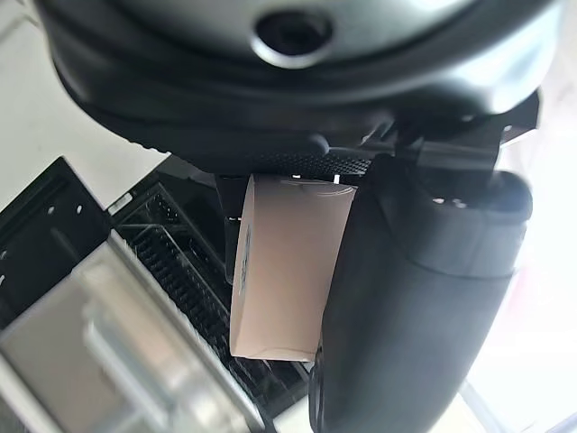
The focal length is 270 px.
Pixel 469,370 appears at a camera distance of 2.5 in.
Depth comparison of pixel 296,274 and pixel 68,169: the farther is pixel 68,169.
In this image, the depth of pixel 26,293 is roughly 15.2 in.
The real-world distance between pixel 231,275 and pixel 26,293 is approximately 16.9 in.
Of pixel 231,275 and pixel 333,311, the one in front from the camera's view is pixel 333,311.
